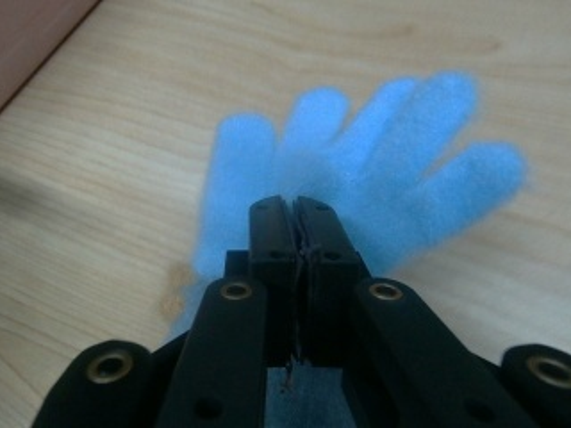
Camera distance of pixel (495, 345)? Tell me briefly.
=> Around 5.4 in.
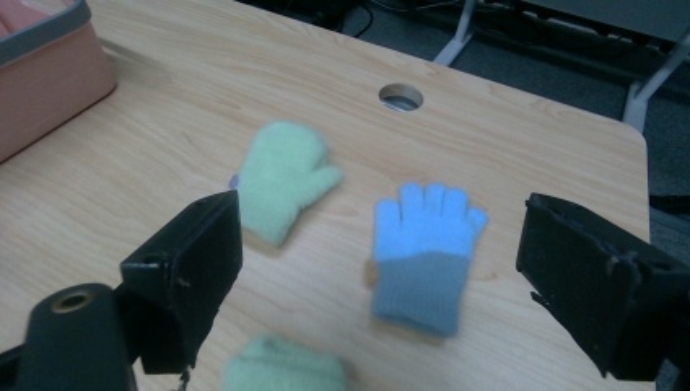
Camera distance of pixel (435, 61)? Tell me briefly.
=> Around 58.8 in.
